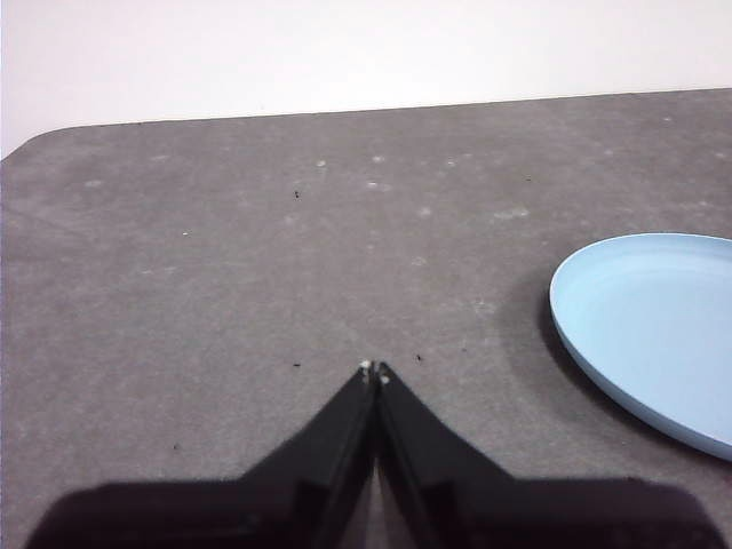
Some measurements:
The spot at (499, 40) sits 72.9 centimetres from the camera.
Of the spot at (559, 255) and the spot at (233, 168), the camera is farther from the spot at (233, 168).
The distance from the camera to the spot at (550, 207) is 47.9 centimetres.
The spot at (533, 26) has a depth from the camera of 72.5 centimetres.
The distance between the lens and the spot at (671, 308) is 34.0 centimetres.
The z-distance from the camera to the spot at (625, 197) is 49.5 centimetres.
